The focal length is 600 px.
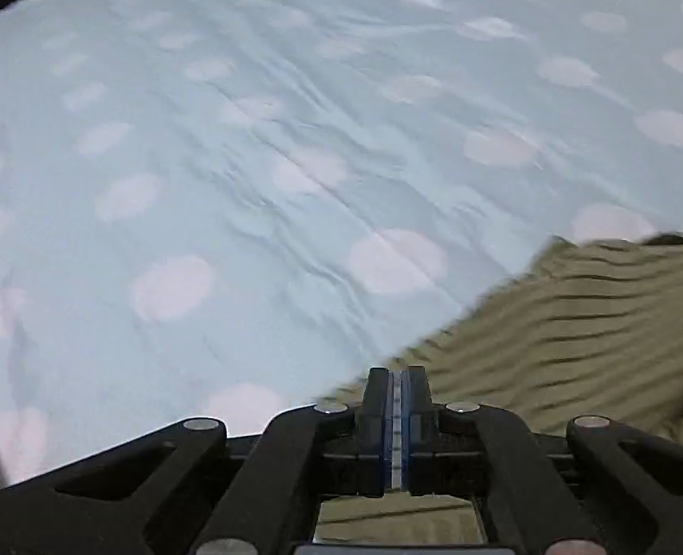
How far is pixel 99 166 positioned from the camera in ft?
1.930

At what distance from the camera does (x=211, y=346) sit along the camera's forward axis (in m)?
0.410

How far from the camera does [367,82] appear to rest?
62.4cm

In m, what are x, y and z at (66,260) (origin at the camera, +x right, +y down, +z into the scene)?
(-0.245, -0.012, 0.493)

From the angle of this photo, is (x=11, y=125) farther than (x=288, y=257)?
Yes

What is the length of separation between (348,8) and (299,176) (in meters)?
0.380

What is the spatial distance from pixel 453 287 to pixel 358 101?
26.9 centimetres

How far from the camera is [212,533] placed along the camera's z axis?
67 mm

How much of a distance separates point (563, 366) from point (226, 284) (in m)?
0.252

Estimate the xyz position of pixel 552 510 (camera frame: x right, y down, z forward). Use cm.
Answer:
(2.6, 3.0, 6.8)

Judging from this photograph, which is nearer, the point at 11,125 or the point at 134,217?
the point at 134,217

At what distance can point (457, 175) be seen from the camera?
49.8 cm

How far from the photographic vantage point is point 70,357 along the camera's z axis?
418 millimetres

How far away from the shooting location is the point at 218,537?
6.6 centimetres

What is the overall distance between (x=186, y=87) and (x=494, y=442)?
67.4 cm

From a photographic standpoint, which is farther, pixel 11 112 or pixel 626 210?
pixel 11 112

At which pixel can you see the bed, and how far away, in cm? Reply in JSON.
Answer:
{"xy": [280, 92], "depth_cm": 63.5}

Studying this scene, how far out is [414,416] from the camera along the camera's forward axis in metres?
0.113
